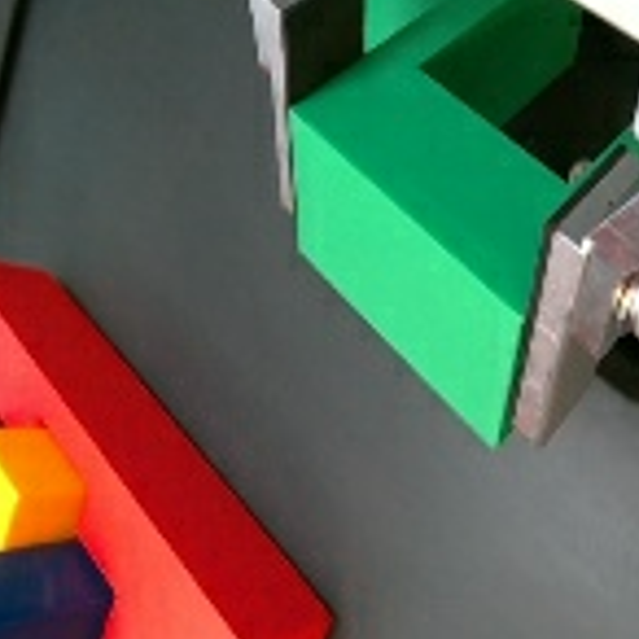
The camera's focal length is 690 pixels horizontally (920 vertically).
Q: Is the surface at column 137, row 181 out past 0.29 m from the camera?
A: yep
Q: Tell me if the surface at column 593, row 312 is nearer to the camera than 0.3 m.
A: yep
Q: So which is further, the surface at column 41, row 593 or the surface at column 295, row 124? Tell me briefly.
A: the surface at column 41, row 593
Q: What depth would a depth sensor at the camera report for the surface at column 584, row 361, in m? A rough figure will do. Tell me briefly.
A: Looks like 0.12 m.
Q: From this vantage point, how far off is the surface at column 409, row 181, in m? A rough figure will do. Answer in a sentence.
A: The depth is 0.14 m.
Q: Distance, the surface at column 137, row 181 to the surface at column 41, row 593, in m? A rough figure will do. Tell me briefly.
A: Just about 0.17 m.
Q: Kindly provide the distance between the surface at column 409, row 181 and the surface at column 584, row 361. (in m) A rough figure will do. Tell me briefly.
A: Looks like 0.04 m.
Q: Give the 3D distance separating the surface at column 593, row 312 and the surface at column 295, row 124. (in m) A rough figure will do. Tell me briefly.
A: About 0.07 m.
